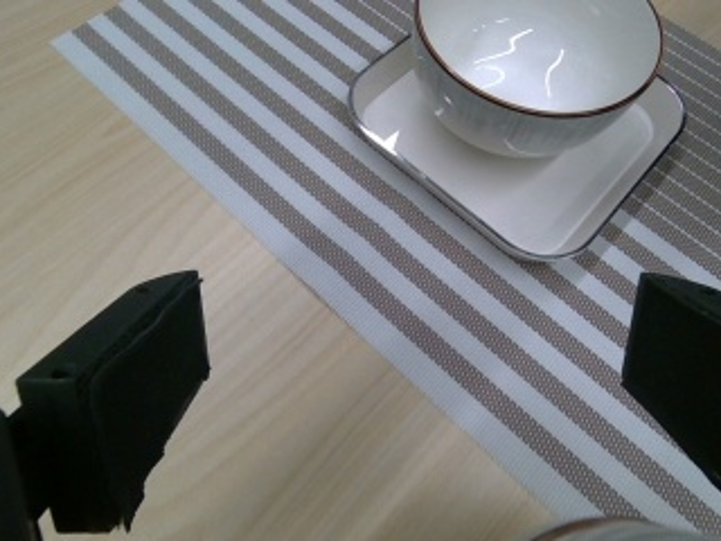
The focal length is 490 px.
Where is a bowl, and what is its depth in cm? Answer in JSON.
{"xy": [535, 68], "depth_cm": 25.7}
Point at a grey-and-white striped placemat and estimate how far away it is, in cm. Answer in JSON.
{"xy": [226, 73], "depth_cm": 29.0}
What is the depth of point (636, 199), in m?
0.27
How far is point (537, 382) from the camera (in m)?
0.23
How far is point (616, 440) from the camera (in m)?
0.22
